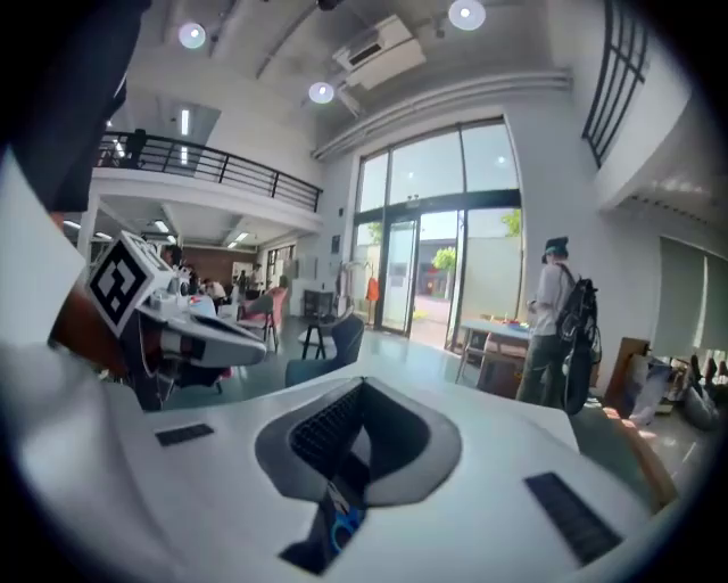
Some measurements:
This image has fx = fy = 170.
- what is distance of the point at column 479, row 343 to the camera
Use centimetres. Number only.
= 209.1
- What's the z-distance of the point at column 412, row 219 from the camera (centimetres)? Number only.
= 309.9
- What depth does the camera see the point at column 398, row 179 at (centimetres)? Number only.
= 327.4
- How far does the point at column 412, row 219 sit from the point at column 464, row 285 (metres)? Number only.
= 1.568
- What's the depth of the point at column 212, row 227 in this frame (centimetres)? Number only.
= 383.1
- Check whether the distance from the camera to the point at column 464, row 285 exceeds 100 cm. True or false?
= true
